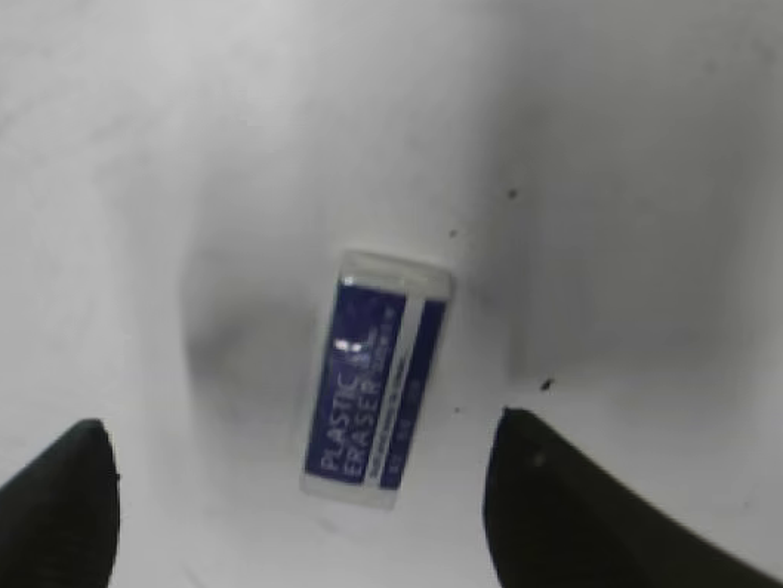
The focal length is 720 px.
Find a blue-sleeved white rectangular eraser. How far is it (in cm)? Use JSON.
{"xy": [392, 299], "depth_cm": 12.5}
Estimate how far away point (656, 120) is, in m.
0.12
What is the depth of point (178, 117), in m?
0.12
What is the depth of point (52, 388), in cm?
15.0
